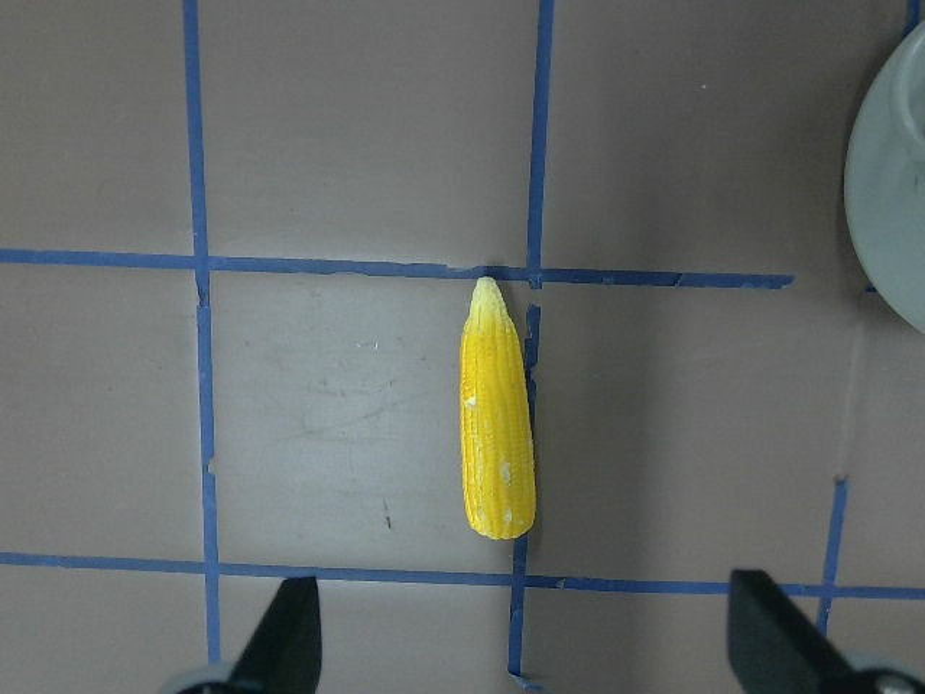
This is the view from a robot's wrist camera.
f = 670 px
Only counting the approach direction, the corn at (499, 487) is forward of the fingertip plane by twenty-nine centimetres.
